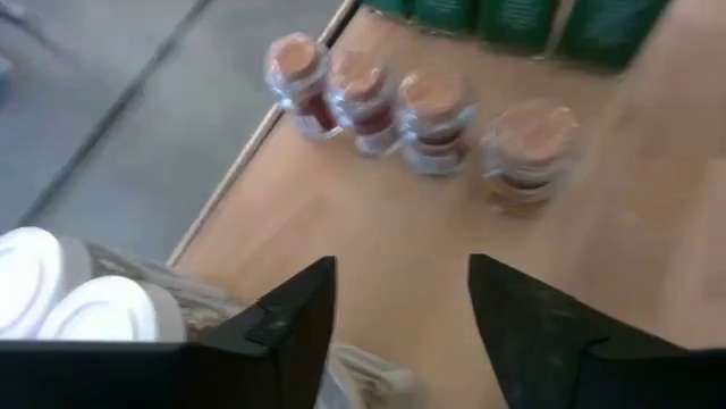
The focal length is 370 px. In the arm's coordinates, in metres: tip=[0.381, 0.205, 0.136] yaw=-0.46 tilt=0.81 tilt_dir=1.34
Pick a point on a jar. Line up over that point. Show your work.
Jar: pixel (361, 84)
Where the gripper would land: (427, 319)
Offset right in the image ≈ -0.021 m
Offset up in the image ≈ 0.107 m
Image right, in the arm's axes = (cos(yaw), sin(yaw)) = (cos(-0.46), sin(-0.46)) = (0.896, -0.444)
Image up, in the arm's axes = (-sin(yaw), cos(yaw)) = (0.444, 0.896)
Move = offset right · image right + offset up · image up = -0.021 · (0.896, -0.444) + 0.107 · (0.444, 0.896) = (0.029, 0.105) m
New position = tip + move = (0.381, 0.205) + (0.029, 0.105) = (0.410, 0.310) m
Length of the move = √(0.029² + 0.105²) = 0.109 m
Lined up before the move (within 0.02 m)? 0.109 ≥ 0.02, so no
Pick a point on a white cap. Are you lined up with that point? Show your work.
White cap: pixel (119, 310)
Where the gripper would land: (427, 319)
Offset right in the image ≈ -0.084 m
Offset up in the image ≈ -0.010 m (as if seen from straight overhead; perspective puts the point's pixel above the landing spot)
Image right, in the arm's axes = (cos(yaw), sin(yaw)) = (cos(-0.46), sin(-0.46)) = (0.896, -0.444)
Image up, in the arm's axes = (-sin(yaw), cos(yaw)) = (0.444, 0.896)
Move = offset right · image right + offset up · image up = -0.084 · (0.896, -0.444) + (-0.010) · (0.444, 0.896) = (-0.080, 0.028) m
New position = tip + move = (0.381, 0.205) + (-0.080, 0.028) = (0.301, 0.233) m
Length of the move = √((-0.080)² + 0.028²) = 0.085 m
Lined up (within 0.02 m)? 0.085 ≥ 0.02, so no
